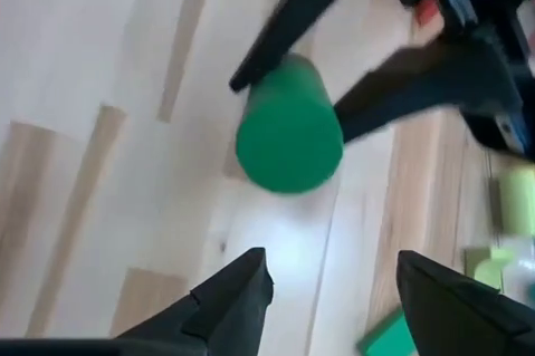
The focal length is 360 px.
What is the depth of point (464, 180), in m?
0.335
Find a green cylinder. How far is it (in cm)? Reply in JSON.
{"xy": [289, 134], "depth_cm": 9.6}
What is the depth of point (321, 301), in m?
0.270
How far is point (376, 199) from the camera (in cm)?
29.9
